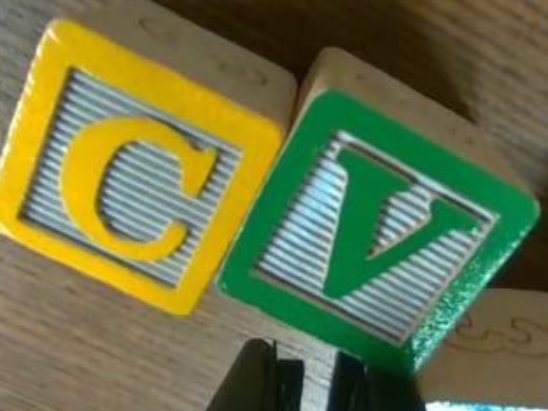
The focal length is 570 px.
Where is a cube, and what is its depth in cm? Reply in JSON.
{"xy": [153, 121], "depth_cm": 6.7}
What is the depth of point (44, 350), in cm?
11.7
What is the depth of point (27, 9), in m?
0.093
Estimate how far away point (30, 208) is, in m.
0.072
